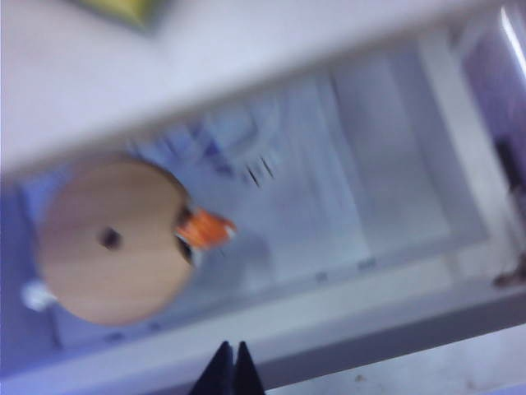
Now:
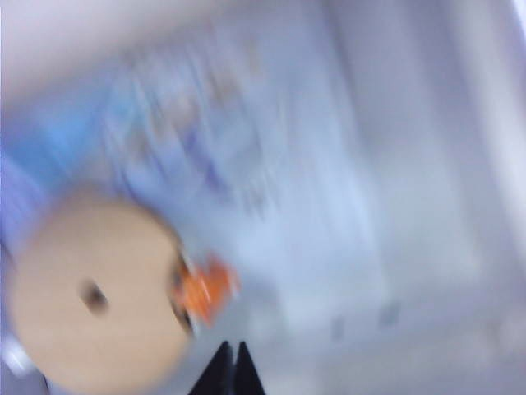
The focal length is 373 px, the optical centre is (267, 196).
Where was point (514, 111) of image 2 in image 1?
[485, 145]
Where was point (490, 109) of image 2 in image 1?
[465, 144]
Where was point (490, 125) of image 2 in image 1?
[466, 156]
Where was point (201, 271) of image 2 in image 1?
moved
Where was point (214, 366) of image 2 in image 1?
on the gripper
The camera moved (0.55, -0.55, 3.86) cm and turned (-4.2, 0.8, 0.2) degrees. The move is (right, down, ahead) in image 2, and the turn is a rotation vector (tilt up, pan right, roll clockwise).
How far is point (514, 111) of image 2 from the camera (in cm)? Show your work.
Match in image 1: (485, 145)
Lens distortion: small
With the camera's turn undone = (485, 145) rotated by (4.2, -0.8, -0.2) degrees = (481, 117)
Parallax in x = 481 - 514 = -33 px
Pixels from centre = 481 - 267 = 214 px
Depth = (focal length * move right - pixels from centre * move ahead) / parallax = (373 * 0.55 - 214 * 3.86) / (-33) = (205.15 - 826.04) / (-33) = -620.89 / (-33) = 18.8 cm
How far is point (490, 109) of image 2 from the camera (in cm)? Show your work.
Match in image 1: (465, 144)
Lens distortion: small
With the camera's turn undone = (465, 144) rotated by (4.2, -0.8, -0.2) degrees = (461, 116)
Parallax in x = 461 - 490 = -29 px
Pixels from centre = 461 - 267 = 194 px
Depth = (focal length * move right - pixels from centre * move ahead) / parallax = (373 * 0.55 - 194 * 3.86) / (-29) = (205.15 - 748.84) / (-29) = -543.69 / (-29) = 18.7 cm
